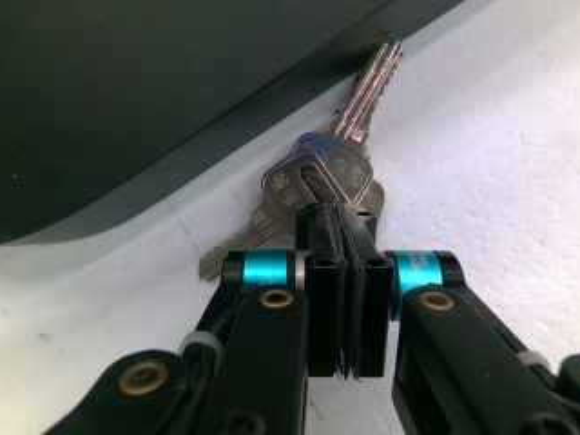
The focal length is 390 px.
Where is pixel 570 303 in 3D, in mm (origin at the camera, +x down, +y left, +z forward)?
(24, -78, 108)

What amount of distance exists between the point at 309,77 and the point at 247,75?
2.8cm

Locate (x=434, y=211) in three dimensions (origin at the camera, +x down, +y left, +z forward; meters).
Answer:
(-0.002, -0.042, 0.113)

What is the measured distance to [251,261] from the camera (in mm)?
82

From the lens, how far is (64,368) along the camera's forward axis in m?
0.126

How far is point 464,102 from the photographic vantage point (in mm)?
113

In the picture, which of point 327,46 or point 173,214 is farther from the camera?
point 173,214

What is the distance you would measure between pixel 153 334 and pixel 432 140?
0.103m

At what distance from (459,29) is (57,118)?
0.425 feet

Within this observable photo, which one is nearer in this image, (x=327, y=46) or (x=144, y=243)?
(x=327, y=46)

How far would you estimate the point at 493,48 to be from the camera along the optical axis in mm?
113

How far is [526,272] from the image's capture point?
0.110 metres

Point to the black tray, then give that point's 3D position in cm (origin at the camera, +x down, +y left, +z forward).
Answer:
(91, 100), at (-3.8, 6.5, 12.8)

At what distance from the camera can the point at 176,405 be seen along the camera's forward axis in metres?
0.051

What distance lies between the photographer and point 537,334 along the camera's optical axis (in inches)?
4.28

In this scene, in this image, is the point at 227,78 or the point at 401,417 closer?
the point at 401,417

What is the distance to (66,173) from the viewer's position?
0.423 feet
